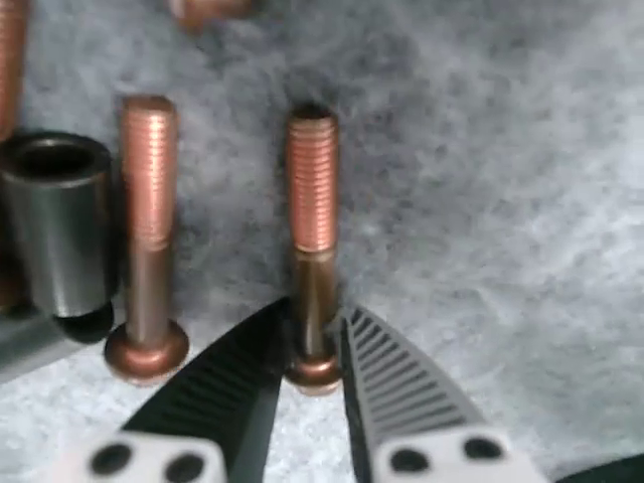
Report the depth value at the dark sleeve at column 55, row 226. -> I'd estimate 7.7 cm.
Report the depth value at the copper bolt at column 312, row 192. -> I'd estimate 8.3 cm.
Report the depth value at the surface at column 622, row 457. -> I'd estimate 17.5 cm.
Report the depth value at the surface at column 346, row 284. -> I'd estimate 10.7 cm.
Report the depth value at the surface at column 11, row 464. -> I'd estimate 17.9 cm.
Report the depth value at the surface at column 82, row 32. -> I'd estimate 6.8 cm.
